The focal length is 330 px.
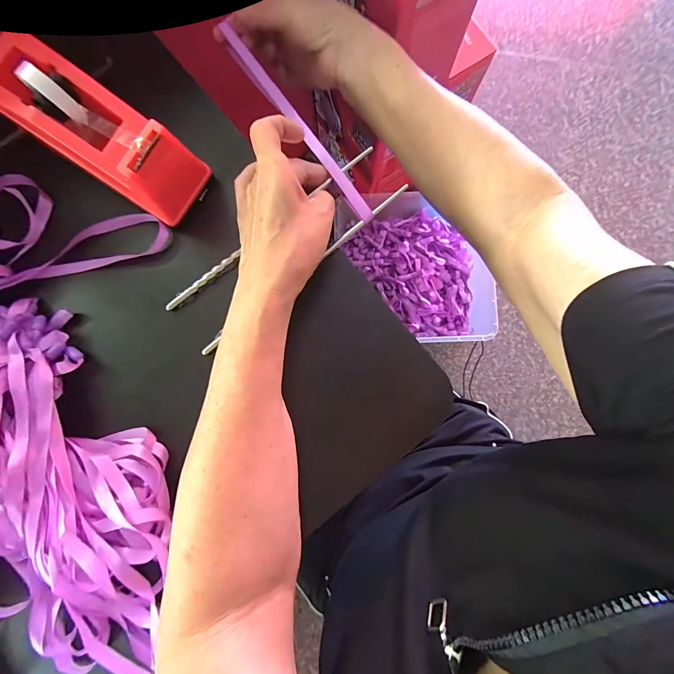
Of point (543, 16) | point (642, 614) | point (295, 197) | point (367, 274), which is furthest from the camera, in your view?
point (543, 16)

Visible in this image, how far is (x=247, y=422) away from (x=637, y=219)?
1418 mm

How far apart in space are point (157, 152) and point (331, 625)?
0.395 meters

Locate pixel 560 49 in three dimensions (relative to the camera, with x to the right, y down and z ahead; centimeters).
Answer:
(79.7, -102.6, 117.2)

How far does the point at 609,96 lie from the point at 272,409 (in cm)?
159.0

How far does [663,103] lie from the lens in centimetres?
112.9

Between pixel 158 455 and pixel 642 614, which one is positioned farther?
pixel 158 455

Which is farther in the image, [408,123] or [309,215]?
[408,123]

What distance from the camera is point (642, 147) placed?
1.124 m

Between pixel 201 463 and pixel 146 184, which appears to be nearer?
pixel 201 463

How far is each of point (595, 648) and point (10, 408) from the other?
37.6cm

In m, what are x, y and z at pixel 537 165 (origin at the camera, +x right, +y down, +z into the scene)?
(0.156, -0.133, 0.255)

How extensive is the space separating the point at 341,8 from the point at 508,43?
1345 mm

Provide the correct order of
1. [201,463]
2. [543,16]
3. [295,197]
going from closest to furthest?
[201,463]
[295,197]
[543,16]

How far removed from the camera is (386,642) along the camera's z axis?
21.6cm

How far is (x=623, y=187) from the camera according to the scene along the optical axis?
1.091 meters

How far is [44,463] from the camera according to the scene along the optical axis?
24.7 centimetres

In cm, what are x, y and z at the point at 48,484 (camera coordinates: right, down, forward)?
(-21.5, 11.0, 24.5)

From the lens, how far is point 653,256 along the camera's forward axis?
1086 millimetres

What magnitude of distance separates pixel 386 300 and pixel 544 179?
0.427 metres

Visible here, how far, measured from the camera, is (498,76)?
1.149 metres

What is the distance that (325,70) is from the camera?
1.021 feet

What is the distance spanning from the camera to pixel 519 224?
0.264 meters
